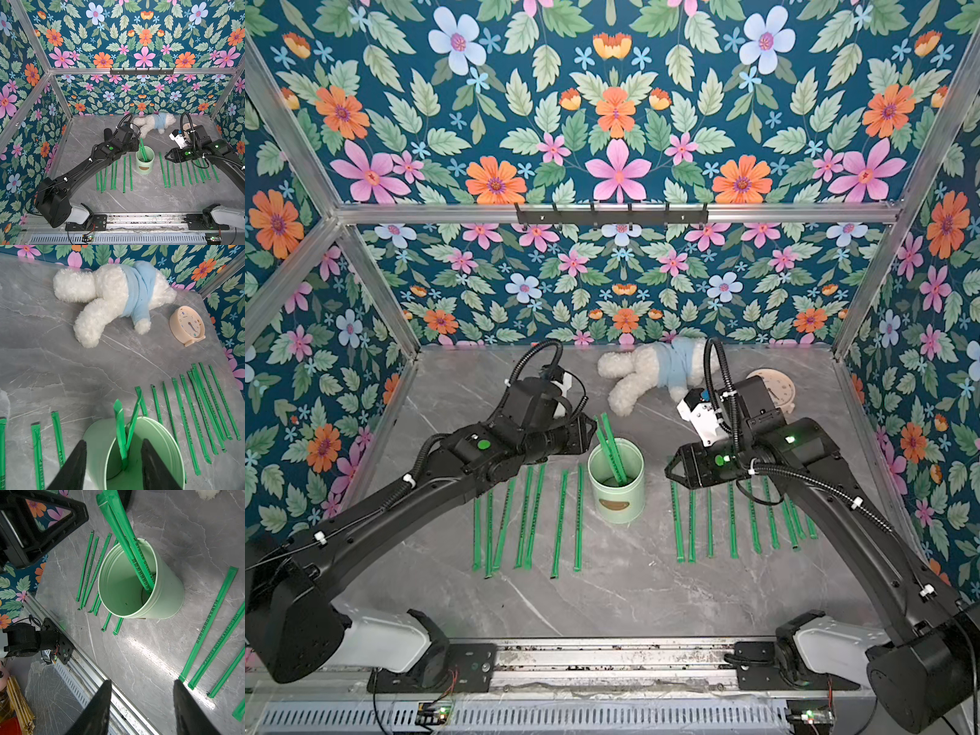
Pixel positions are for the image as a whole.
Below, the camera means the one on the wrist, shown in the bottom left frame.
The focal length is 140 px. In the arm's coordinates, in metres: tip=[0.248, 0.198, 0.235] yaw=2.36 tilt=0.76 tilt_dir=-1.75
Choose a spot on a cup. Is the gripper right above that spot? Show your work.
Cup: at (166, 595)
Where the gripper would land: (189, 649)
Gap right in the image ~ -0.012 m
Gap up in the image ~ 0.086 m
Image right, in the arm's axes = (cos(yaw), sin(yaw)) = (cos(2.36), sin(2.36)) = (-0.710, 0.704)
Image up, in the arm's axes = (-sin(yaw), cos(yaw)) = (-0.704, -0.710)
Move = gap right * image right + gap up * image up = -0.012 * (-0.710, 0.704) + 0.086 * (-0.704, -0.710) = (-0.052, -0.070) m
Target = tip + move = (0.248, 0.198) + (-0.052, -0.070) = (0.196, 0.128) m
Length of the move = sqrt((-0.052)**2 + (-0.070)**2) = 0.087 m
Lined up (within 0.02 m)? 0.087 >= 0.02, so no
